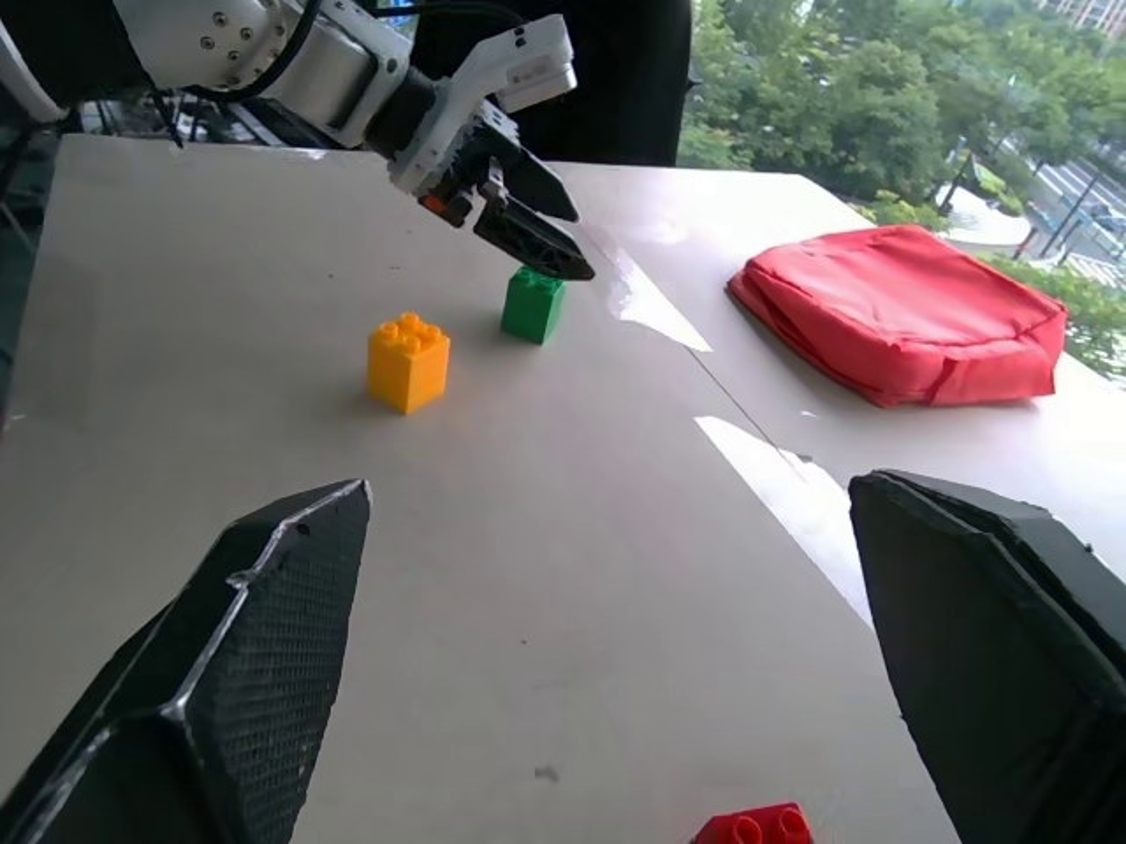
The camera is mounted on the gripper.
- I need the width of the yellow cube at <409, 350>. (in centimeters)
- 4.1 cm
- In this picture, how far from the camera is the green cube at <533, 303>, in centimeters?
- 43.4 cm
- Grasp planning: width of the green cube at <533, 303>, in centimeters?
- 3.4 cm
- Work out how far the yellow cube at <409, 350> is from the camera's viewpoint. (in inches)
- 13.8 in
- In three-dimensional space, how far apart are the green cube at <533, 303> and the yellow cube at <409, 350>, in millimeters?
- 110 mm
